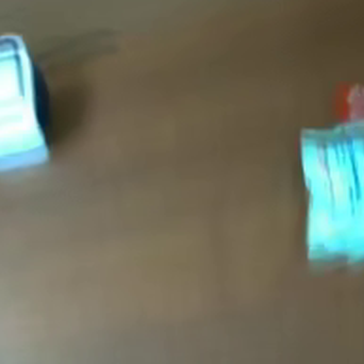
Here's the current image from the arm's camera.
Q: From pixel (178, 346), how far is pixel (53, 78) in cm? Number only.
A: 41.1
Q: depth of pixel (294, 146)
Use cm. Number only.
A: 64.8
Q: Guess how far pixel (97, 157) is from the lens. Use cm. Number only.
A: 70.9
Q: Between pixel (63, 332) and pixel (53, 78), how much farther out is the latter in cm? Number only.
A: 20.6
